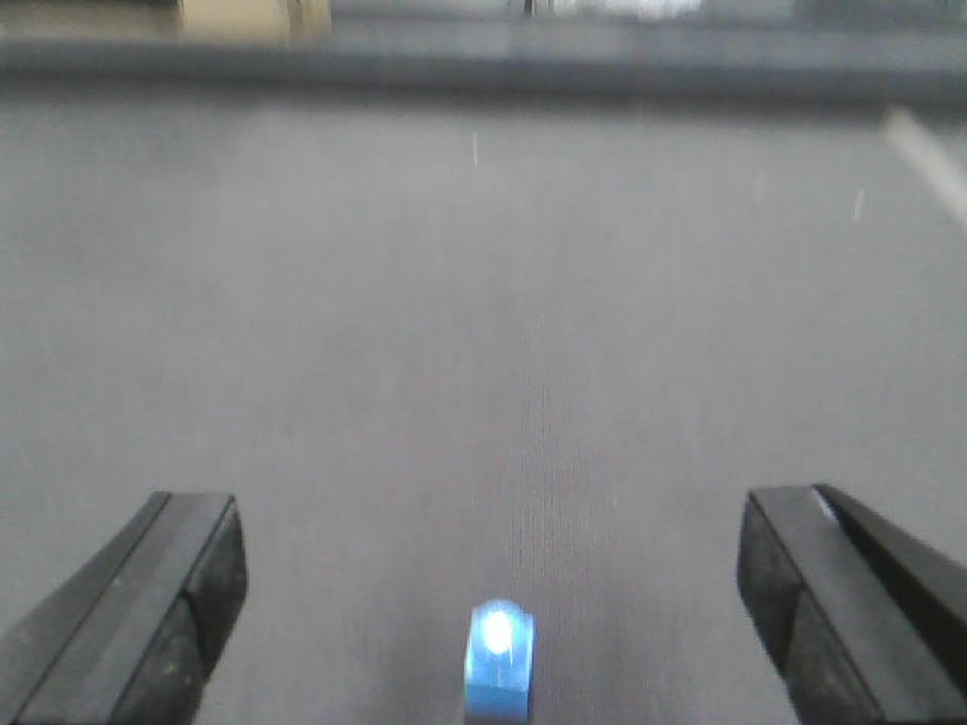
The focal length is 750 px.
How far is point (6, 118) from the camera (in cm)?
86.0
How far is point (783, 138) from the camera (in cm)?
84.9
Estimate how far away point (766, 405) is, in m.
0.54
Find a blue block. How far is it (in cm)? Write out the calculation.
Location: (499, 665)
Opposite edges: (465, 657), (532, 663)
Span in the image = √((532 - 465)² + (663 - 657)²) = 67 px
Actual span ≈ 2.9 cm
Depth = focal length · actual span / span in the image = 750 · 2.9 / 67 = 32.5 cm
